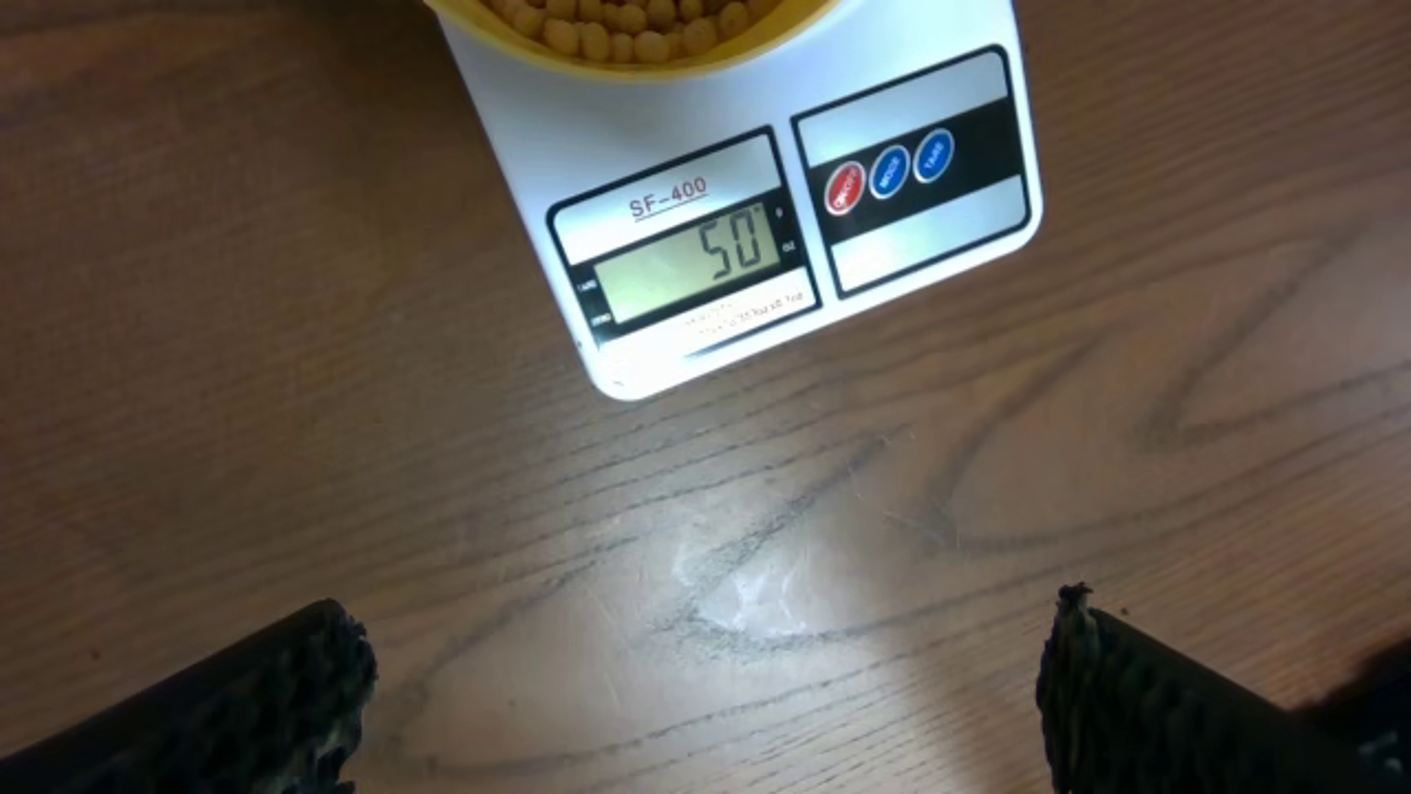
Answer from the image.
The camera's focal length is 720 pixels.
### How far should the jaws open to grab the display near <717, 252>? No need to be exact. Spell it out.
two centimetres

### length the display near <717, 252> please
No need to be exact. Spell it out.
five centimetres

### What's the distance from my viewpoint to the scale near <752, 197>? No need to be exact. Spell it out.
twenty centimetres

